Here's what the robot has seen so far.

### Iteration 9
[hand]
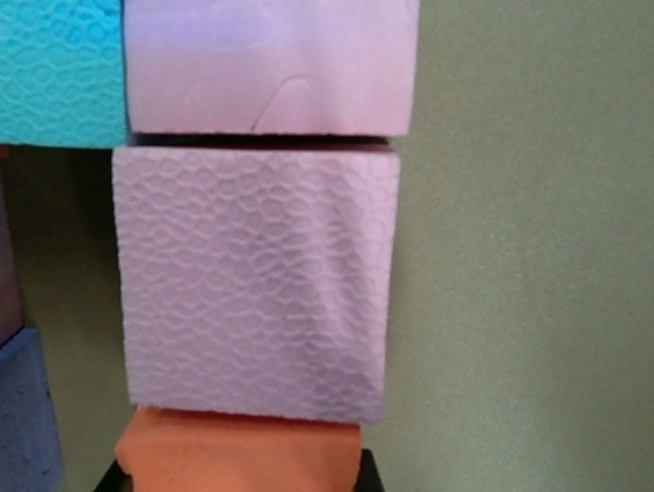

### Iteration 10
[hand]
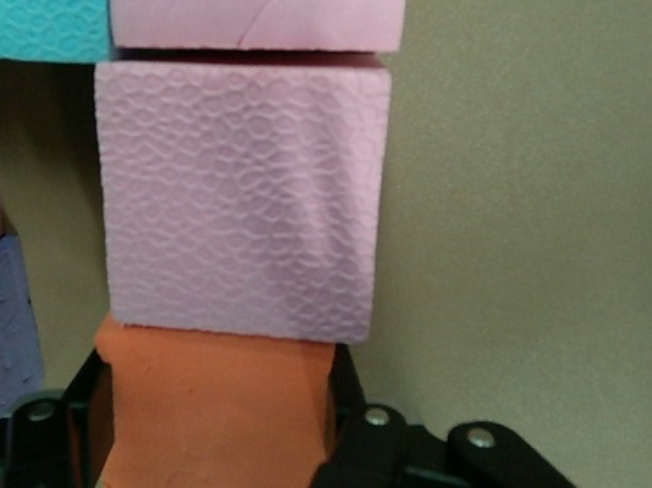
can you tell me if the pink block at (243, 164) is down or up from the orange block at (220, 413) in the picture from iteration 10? up
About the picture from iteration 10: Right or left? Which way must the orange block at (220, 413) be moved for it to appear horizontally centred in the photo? right
